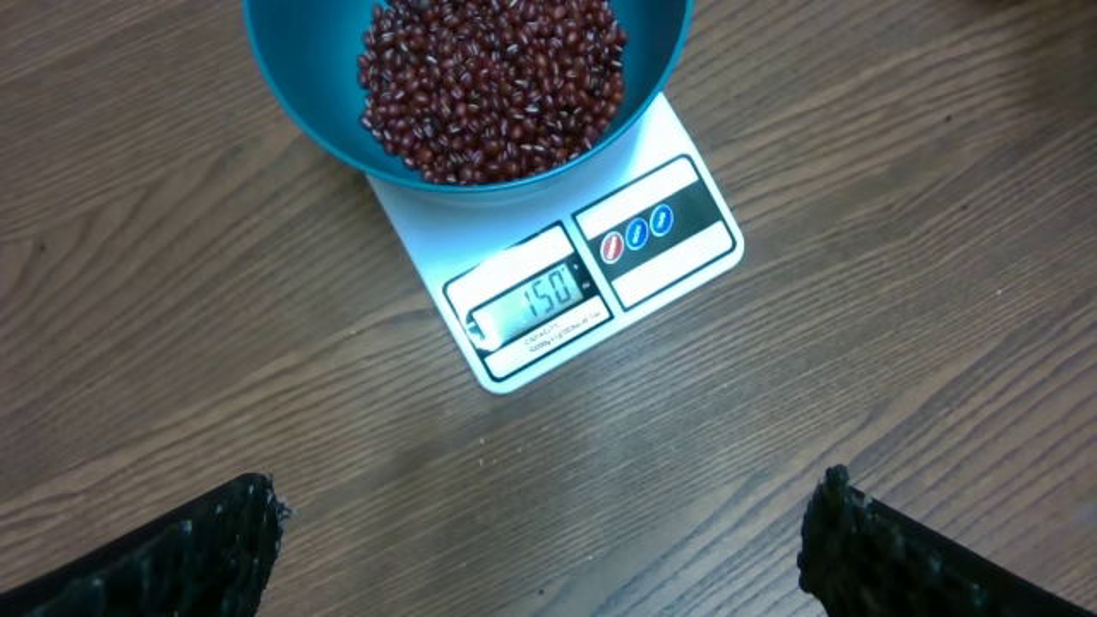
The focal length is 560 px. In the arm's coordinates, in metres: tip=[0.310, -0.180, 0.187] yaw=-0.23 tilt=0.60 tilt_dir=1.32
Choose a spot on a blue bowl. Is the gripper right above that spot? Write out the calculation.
Blue bowl: at (302, 31)
Where the gripper would land: (543, 428)
Gap right in the picture: about -0.101 m
Gap up in the picture: about 0.165 m
Picture right, in the arm's axes = (cos(yaw), sin(yaw)) = (cos(-0.23), sin(-0.23)) = (0.974, -0.228)
Picture up, in the arm's axes = (-sin(yaw), cos(yaw)) = (0.228, 0.974)
Move = gap right * picture right + gap up * picture up = -0.101 * (0.974, -0.228) + 0.165 * (0.228, 0.974) = (-0.061, 0.184) m
Target = tip + move = (0.310, -0.180) + (-0.061, 0.184) = (0.249, 0.004) m
Distance to move = sqrt((-0.061)^2 + 0.184^2) = 0.194 m
Lined up (within 0.02 m)? 0.194 >= 0.02, so no
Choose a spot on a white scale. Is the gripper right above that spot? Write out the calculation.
White scale: at (551, 263)
Where the gripper would land: (543, 428)
Gap right in the picture: about 0.003 m
Gap up in the picture: about 0.082 m
Picture right, in the arm's axes = (cos(yaw), sin(yaw)) = (cos(-0.23), sin(-0.23)) = (0.974, -0.228)
Picture up, in the arm's axes = (-sin(yaw), cos(yaw)) = (0.228, 0.974)
Move = gap right * picture right + gap up * picture up = 0.003 * (0.974, -0.228) + 0.082 * (0.228, 0.974) = (0.022, 0.079) m
Target = tip + move = (0.310, -0.180) + (0.022, 0.079) = (0.332, -0.101) m
Distance to move = sqrt(0.022^2 + 0.079^2) = 0.082 m
Lined up (within 0.02 m)? 0.082 >= 0.02, so no
